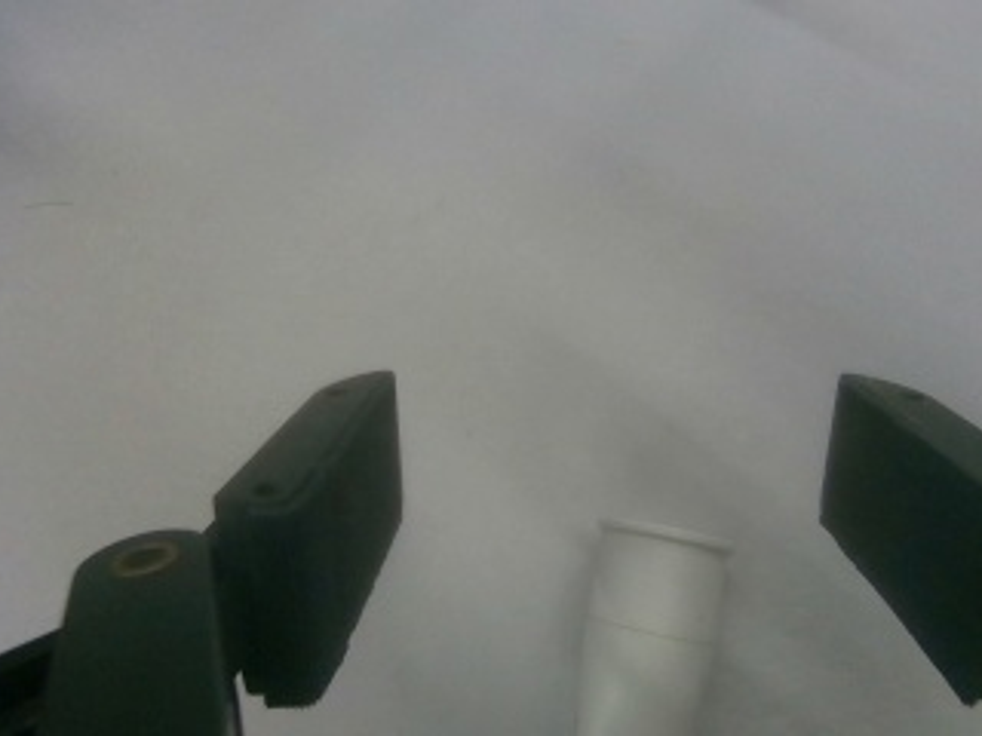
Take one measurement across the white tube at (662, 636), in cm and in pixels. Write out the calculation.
Real span: about 2.3 cm
Endpoints: (586, 624), (714, 645)
Span in the image = sqrt((714 - 586)^2 + (645 - 624)^2) = 130 px
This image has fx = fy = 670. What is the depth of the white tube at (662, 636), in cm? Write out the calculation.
Depth = focal length * real span / span in the image = 670 * 2.3 / 130 = 11.9 cm
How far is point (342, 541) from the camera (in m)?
0.07
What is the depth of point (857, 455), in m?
0.09
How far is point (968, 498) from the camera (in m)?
0.07
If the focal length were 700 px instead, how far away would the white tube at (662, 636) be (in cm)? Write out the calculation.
Depth = focal length * real span / span in the image = 700 * 2.3 / 130 = 12.4 cm
